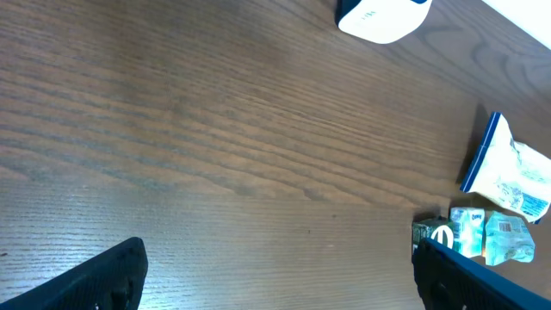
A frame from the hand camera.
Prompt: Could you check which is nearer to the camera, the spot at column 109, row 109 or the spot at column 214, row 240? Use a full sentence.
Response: Between the spot at column 109, row 109 and the spot at column 214, row 240, the one more in the foreground is the spot at column 109, row 109.

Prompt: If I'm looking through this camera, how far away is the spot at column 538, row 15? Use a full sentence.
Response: The camera sees the spot at column 538, row 15 at a depth of 48.9cm.

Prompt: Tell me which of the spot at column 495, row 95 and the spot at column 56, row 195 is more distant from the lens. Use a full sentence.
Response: As for the spot at column 495, row 95 and the spot at column 56, row 195, the farther away is the spot at column 495, row 95.

